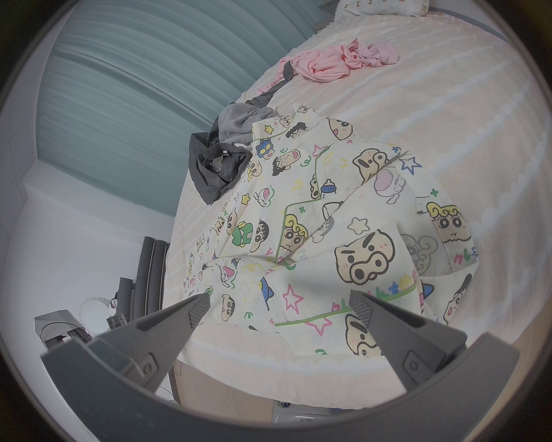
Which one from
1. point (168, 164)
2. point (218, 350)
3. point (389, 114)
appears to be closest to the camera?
point (389, 114)

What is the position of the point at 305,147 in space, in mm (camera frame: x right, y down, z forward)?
(47, -117, 220)

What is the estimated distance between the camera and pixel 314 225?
0.585 feet

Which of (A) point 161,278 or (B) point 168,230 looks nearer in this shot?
(A) point 161,278

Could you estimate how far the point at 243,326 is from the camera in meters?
0.197

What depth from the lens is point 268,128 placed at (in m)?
0.292

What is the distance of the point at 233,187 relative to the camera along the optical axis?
0.382 m

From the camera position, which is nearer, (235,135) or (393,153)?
(393,153)

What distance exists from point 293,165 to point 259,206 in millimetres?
94

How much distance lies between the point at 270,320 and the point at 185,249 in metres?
0.484

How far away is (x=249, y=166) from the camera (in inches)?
12.09

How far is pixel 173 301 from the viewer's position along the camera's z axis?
476 millimetres

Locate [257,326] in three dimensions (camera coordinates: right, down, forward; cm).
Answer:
(-2.5, 14.4, 17.8)

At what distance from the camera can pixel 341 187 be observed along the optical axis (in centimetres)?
16.9

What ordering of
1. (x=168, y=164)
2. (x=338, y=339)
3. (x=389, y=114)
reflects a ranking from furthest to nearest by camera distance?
(x=168, y=164)
(x=389, y=114)
(x=338, y=339)

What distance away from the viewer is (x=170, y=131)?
3.900 ft

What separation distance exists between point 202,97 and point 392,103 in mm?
1525

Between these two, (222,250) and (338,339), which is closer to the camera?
(338,339)

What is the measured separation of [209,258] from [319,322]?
30.8cm

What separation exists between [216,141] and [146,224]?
7.200 feet

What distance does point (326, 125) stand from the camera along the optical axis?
7.19 inches

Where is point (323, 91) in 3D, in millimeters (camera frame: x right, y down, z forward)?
(109, -298, 266)

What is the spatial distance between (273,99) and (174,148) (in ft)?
4.901
